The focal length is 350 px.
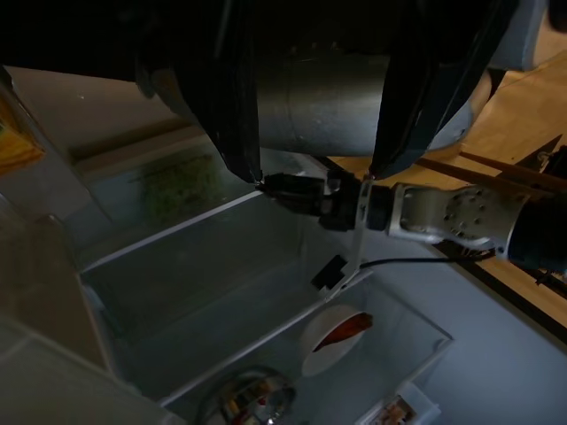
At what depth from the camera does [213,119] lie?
0.253ft

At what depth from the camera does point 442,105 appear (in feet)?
0.237

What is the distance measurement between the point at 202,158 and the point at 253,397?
1.467 feet

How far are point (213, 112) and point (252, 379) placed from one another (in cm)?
52.3

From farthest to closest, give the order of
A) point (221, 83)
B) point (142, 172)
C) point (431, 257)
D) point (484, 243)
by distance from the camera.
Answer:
point (142, 172) → point (431, 257) → point (484, 243) → point (221, 83)

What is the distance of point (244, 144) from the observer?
3.40 inches

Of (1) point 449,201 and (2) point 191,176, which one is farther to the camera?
(2) point 191,176

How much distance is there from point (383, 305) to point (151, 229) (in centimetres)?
41.8

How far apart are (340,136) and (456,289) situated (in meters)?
0.310

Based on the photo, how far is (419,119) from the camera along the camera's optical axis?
0.076 m

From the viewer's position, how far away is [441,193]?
13.91 inches

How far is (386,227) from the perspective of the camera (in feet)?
1.266

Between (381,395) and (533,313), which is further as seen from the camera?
(381,395)

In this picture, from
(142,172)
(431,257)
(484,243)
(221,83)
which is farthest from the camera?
(142,172)

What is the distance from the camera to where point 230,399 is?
50.6 centimetres

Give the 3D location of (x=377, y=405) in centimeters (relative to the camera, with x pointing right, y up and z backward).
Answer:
(14.2, -28.2, -52.3)

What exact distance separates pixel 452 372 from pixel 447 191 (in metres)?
0.329

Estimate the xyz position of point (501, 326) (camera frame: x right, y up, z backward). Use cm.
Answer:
(26.8, -13.2, -42.7)

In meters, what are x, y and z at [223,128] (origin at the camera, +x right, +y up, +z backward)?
(-0.014, 0.020, -0.080)

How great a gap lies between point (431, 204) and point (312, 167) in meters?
0.335

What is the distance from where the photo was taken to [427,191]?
361 mm

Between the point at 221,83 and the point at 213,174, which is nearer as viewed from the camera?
the point at 221,83

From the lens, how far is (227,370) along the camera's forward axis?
532mm
